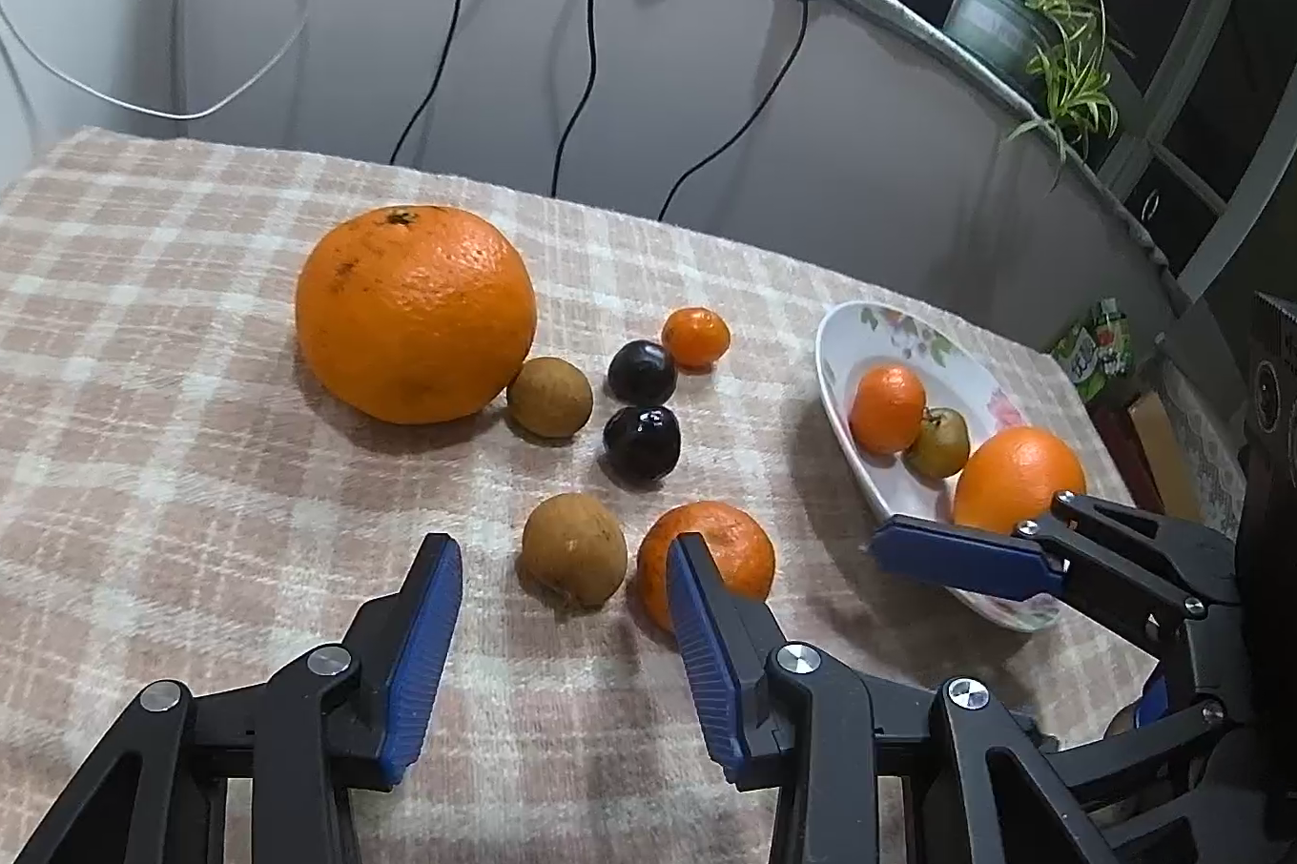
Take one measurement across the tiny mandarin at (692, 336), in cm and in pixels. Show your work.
Actual span: about 2.8 cm
Opposite edges: (669, 313), (718, 362)
Apparent span = sqrt((718 - 669)^2 + (362 - 313)^2) = 69 px
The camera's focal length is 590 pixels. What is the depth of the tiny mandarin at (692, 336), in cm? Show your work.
Distance from the camera = focal length * actual span / apparent span = 590 * 2.8 / 69 = 23.9 cm
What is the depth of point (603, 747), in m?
0.128
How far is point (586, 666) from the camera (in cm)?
14.3
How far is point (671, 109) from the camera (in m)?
0.437
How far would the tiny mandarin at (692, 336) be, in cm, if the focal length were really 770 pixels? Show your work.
Distance from the camera = focal length * actual span / apparent span = 770 * 2.8 / 69 = 31.2 cm
